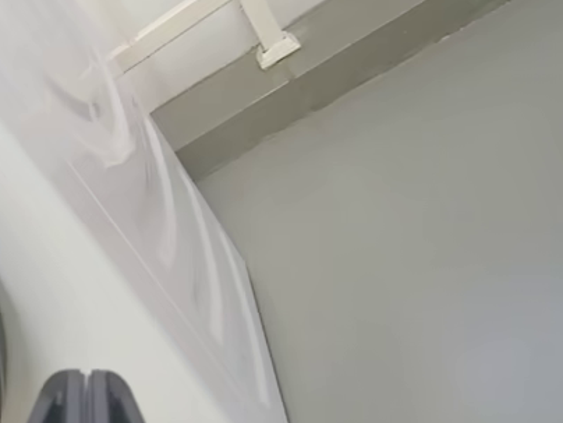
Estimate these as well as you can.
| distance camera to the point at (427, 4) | 117.1 centimetres |
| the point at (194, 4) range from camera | 114.8 centimetres |
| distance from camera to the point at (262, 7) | 118.2 centimetres |
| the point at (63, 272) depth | 41.9 centimetres |
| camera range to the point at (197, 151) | 118.1 centimetres |
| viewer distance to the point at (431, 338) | 71.1 centimetres |
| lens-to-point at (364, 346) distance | 74.1 centimetres |
